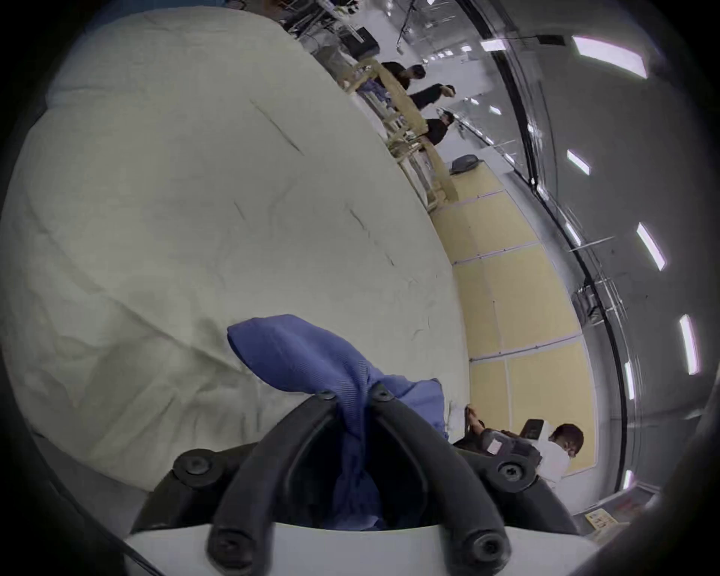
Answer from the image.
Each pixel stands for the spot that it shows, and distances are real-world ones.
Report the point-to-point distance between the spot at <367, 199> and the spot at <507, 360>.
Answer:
160 centimetres.
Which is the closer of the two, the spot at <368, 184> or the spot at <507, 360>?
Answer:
The spot at <368, 184>.
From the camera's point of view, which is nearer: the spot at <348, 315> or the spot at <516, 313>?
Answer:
The spot at <348, 315>.
